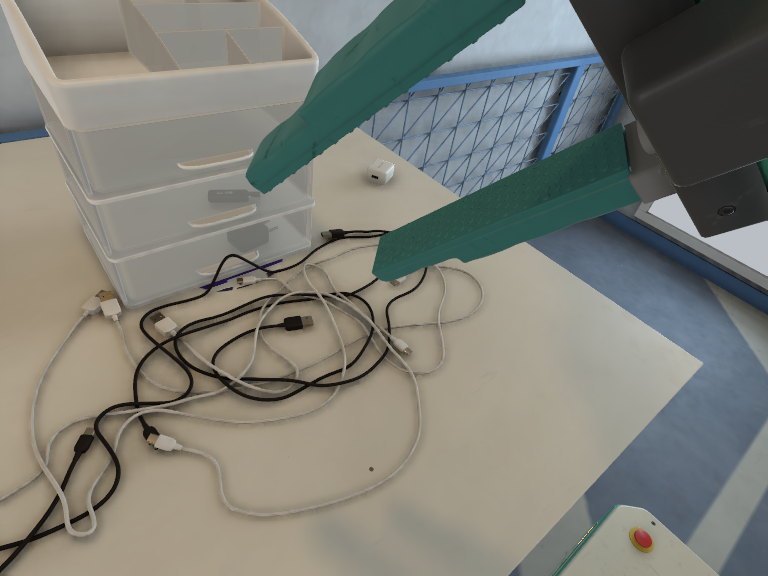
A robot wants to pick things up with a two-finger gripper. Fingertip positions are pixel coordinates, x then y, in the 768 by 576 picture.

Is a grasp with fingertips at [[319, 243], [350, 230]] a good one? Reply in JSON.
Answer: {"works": false, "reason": "blocked"}

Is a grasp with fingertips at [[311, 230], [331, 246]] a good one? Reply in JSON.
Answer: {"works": false, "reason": "slips"}

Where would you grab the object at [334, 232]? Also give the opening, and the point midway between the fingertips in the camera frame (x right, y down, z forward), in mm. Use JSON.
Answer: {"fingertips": [[321, 229], [344, 245]], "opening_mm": 45, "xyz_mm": [-71, -70, 637]}

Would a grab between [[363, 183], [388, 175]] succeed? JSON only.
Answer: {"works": false, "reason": "finger_hits_object"}

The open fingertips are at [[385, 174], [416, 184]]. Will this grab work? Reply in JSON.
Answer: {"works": false, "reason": "finger_hits_object"}

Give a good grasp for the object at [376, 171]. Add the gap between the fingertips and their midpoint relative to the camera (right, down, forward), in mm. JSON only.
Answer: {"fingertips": [[364, 171], [395, 181]], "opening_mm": 56, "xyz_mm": [-7, -187, 775]}

